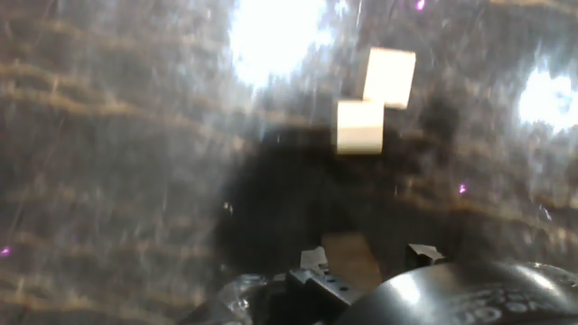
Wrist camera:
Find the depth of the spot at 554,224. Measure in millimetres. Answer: The camera is 314 millimetres from the spot at 554,224.
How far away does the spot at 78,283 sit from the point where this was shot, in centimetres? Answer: About 30.4 centimetres.
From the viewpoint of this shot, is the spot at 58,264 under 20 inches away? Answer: yep
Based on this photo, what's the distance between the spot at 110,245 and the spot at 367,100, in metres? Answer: approx 0.210 metres
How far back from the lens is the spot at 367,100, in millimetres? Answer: The depth is 261 millimetres.
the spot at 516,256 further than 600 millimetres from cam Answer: nope
